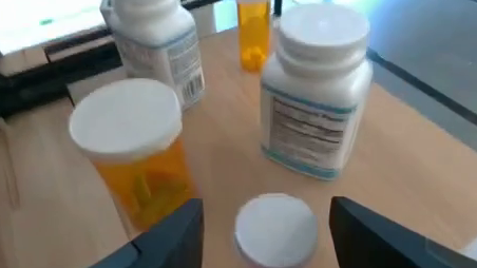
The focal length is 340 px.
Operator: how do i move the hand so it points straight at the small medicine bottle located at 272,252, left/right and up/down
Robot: 0.0 inches to the left and 0.3 inches down.
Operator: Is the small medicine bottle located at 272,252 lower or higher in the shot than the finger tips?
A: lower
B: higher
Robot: A
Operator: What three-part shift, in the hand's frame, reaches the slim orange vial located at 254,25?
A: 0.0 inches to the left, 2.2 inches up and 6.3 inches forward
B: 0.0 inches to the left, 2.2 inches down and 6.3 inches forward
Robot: A
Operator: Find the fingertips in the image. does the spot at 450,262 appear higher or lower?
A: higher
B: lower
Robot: B
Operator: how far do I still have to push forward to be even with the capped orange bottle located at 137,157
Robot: 1.0 inches.
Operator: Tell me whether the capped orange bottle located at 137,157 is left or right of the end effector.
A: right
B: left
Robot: B
